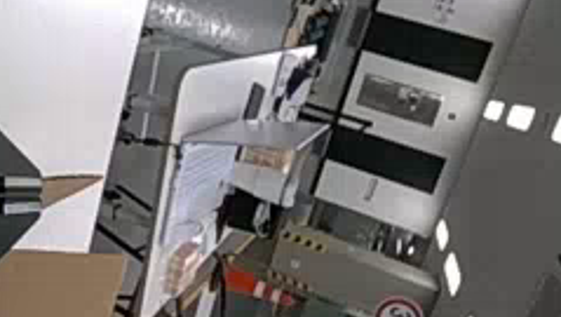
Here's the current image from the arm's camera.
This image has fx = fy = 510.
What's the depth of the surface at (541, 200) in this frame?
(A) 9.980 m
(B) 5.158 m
B
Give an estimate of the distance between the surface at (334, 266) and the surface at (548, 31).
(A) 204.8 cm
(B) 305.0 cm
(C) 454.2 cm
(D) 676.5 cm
C
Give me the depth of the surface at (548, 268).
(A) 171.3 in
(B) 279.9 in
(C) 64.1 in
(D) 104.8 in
A
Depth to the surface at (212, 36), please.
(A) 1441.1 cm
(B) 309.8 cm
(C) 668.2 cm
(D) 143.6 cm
B
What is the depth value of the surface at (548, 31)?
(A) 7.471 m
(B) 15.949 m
A
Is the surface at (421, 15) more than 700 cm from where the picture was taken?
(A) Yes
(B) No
A
